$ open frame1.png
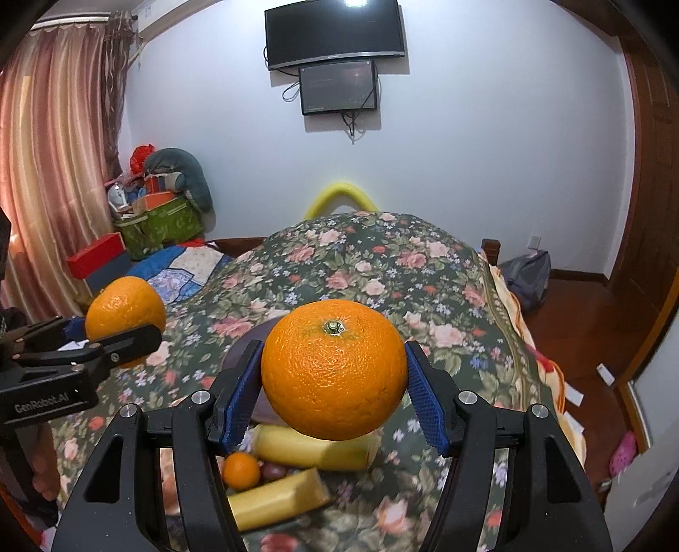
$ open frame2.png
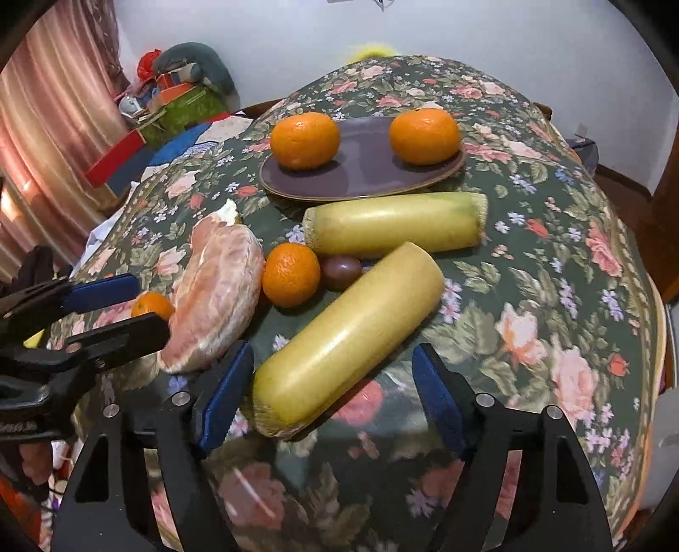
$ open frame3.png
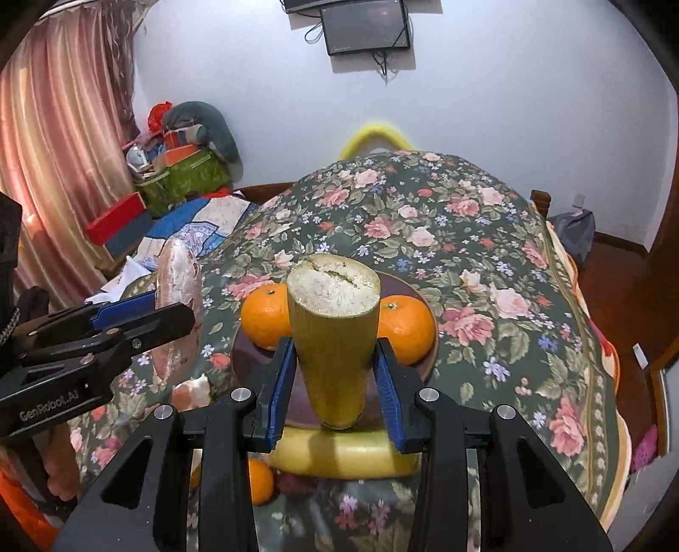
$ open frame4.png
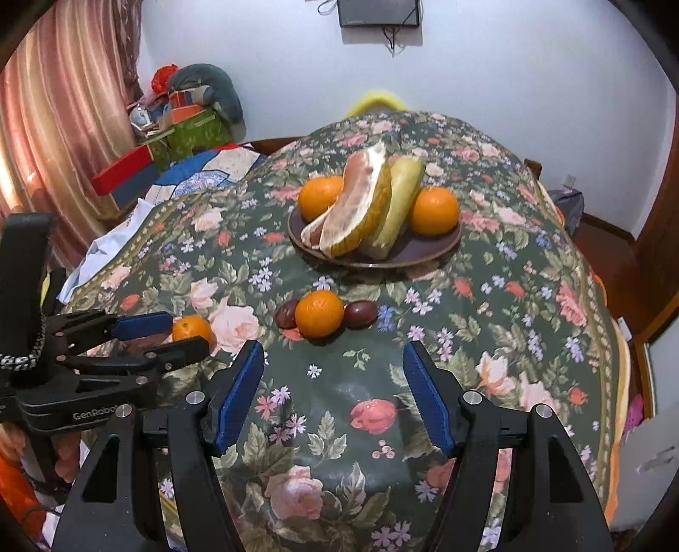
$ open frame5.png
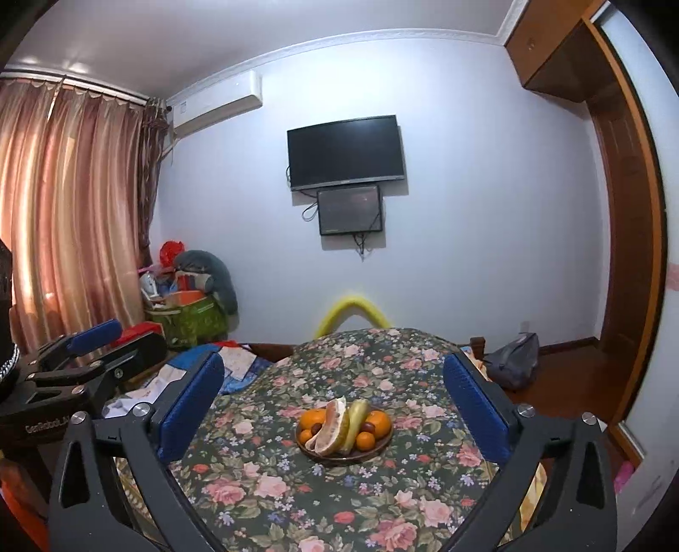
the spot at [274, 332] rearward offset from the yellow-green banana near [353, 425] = 1.484 meters
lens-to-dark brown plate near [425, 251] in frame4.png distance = 0.240 meters
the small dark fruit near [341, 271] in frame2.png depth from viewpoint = 0.147 meters
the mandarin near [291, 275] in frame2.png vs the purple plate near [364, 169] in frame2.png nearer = the mandarin
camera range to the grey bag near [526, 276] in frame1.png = 1.094 meters
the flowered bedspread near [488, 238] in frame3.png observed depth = 0.342 meters
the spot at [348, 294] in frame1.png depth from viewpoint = 0.465 meters
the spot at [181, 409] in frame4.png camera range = 0.066 meters
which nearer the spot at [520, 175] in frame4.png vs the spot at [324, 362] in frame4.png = the spot at [324, 362] in frame4.png
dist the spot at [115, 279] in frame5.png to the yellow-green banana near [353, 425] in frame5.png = 1.874 meters
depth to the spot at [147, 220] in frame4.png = 0.395 meters
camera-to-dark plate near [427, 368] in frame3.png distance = 0.190 meters
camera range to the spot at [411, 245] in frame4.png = 0.255 meters
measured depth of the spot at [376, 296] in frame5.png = 1.698 meters
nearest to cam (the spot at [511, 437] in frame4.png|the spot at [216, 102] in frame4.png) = the spot at [511, 437] in frame4.png
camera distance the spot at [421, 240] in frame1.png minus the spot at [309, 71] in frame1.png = -0.439 meters
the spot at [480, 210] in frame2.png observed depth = 0.131 meters
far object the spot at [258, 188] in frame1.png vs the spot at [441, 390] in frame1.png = the spot at [258, 188] in frame1.png
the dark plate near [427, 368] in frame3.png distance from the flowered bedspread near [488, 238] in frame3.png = 0.259 meters
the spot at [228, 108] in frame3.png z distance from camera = 1.273 meters
